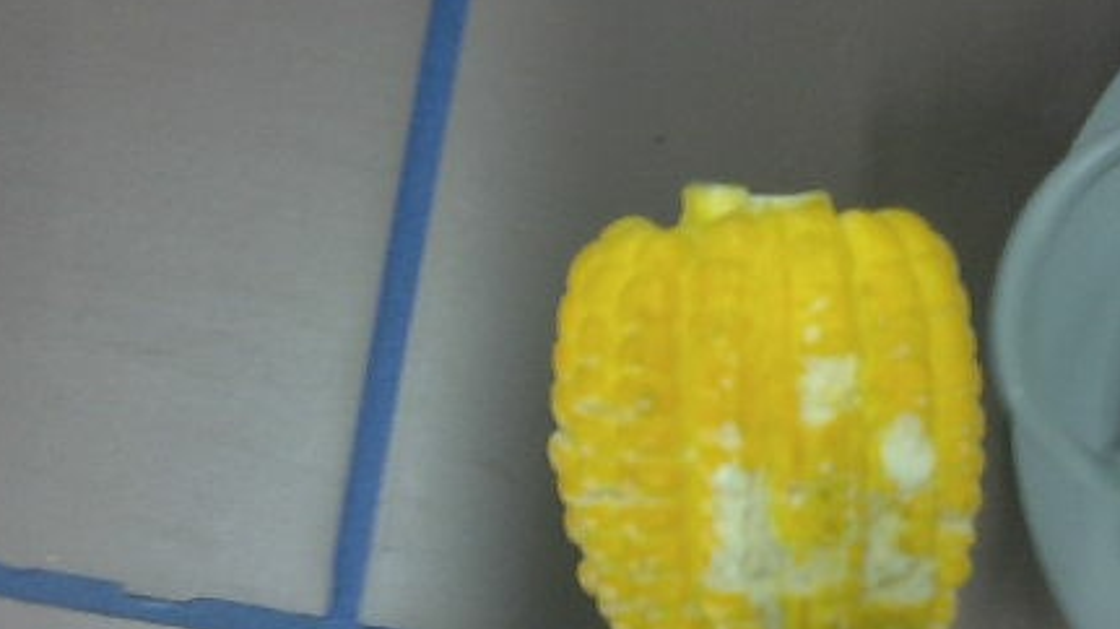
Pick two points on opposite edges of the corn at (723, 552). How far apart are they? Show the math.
Physical size ≈ 4.4 cm
Edges: (580, 552), (967, 552)
Apparent size = 967 - 580 = 387 px
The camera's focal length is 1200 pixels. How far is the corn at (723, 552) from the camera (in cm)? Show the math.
Distance from the camera = focal length × physical size / apparent size = 1200 × 4.4 / 387 = 13.6 cm
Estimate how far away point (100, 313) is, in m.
0.331
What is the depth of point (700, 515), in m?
0.128
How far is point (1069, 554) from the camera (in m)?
0.261
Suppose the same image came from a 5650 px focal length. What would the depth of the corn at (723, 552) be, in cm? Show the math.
Distance from the camera = focal length × physical size / apparent size = 5650 × 4.4 / 387 = 64.2 cm
